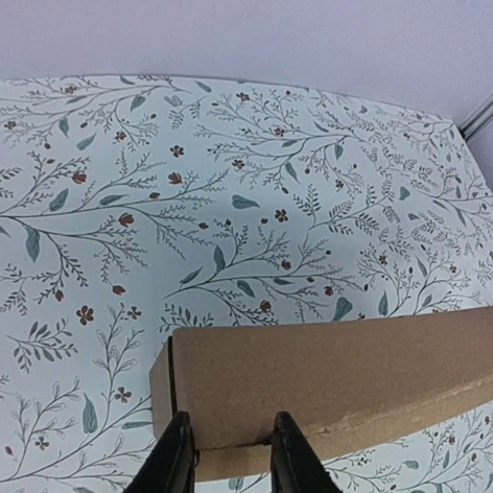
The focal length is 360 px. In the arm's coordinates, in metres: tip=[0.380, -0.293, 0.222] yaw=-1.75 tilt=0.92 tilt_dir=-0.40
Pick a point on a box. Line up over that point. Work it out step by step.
Box: at (361, 383)
Spot straight below the gripper: (233, 429)
Gap right in the picture ≈ 0.050 m
Gap up in the picture ≈ 0.013 m
Picture right, in the arm's axes = (cos(yaw), sin(yaw)) = (cos(-1.75), sin(-1.75)) = (-0.178, -0.984)
Picture up, in the arm's axes = (-sin(yaw), cos(yaw)) = (0.984, -0.178)
Move = gap right × picture right + gap up × picture up = 0.050 × (-0.178, -0.984) + 0.013 × (0.984, -0.178) = (0.004, -0.052) m
Goal = tip + move = (0.380, -0.293) + (0.004, -0.052) = (0.384, -0.345) m
Length of the move = √(0.004² + (-0.052)²) = 0.052 m
Lined up to begin with (within 0.02 m)? 0.052 ≥ 0.02, so no
